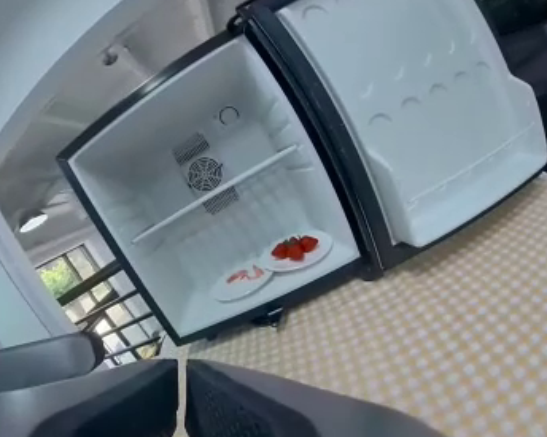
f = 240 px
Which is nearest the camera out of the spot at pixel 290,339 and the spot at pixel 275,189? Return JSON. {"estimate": "spot at pixel 290,339"}
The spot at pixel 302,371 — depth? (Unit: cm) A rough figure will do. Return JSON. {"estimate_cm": 33}
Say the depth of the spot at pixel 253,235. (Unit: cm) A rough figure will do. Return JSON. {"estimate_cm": 63}
